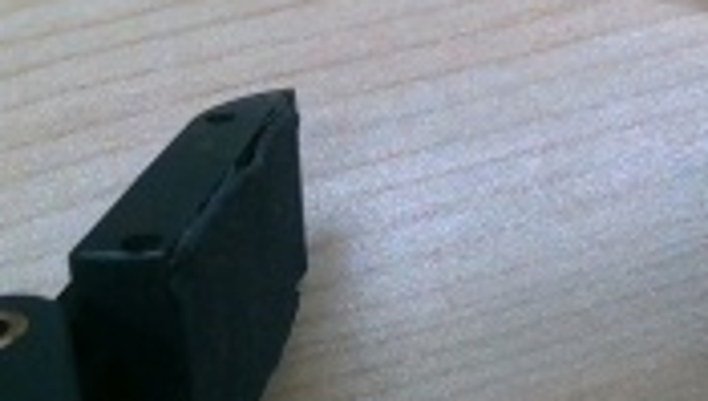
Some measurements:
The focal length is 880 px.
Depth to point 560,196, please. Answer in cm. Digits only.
10.9

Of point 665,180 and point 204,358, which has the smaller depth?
point 204,358

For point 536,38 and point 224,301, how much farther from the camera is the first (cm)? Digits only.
4.5

